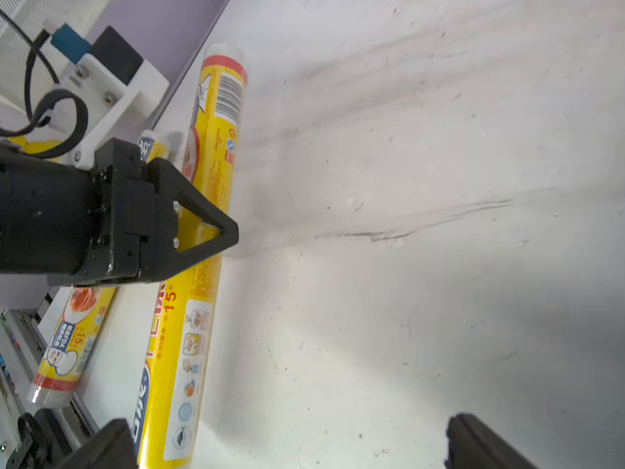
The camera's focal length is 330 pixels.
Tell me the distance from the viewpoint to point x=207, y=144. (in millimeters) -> approximately 261mm
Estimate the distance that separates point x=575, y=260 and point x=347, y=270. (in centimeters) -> approximately 13.9cm
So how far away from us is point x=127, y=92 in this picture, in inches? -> approximately 8.5in
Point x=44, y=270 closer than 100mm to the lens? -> no
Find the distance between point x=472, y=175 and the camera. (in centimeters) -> approximately 25.2cm
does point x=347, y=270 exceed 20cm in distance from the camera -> yes
